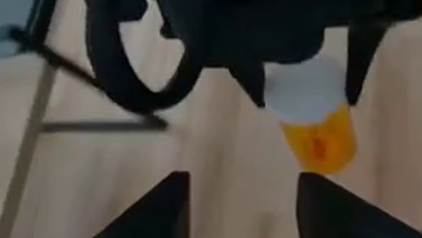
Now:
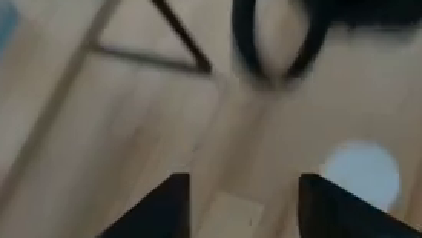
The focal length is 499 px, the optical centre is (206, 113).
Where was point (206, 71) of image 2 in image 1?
[162, 127]
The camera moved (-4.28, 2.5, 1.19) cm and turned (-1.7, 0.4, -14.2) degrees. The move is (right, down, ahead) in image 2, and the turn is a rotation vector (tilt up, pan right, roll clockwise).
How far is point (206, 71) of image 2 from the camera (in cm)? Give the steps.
Same point in image 1: (162, 127)
Lens distortion: small
Without the rotation = (162, 127) rotated by (1.7, -0.4, 14.2) degrees = (158, 101)
Parallax in x = 158 - 206 = -48 px
Pixels from centre = 158 - 206 = -48 px
Depth = (focal length × move right - pixels from centre × move ahead) / parallax = (499 × (-4.28) - (-48) × 1.19) / (-48) = (-2135.72 - (-57.12)) / (-48) = -2078.6 / (-48) = 43.3 cm
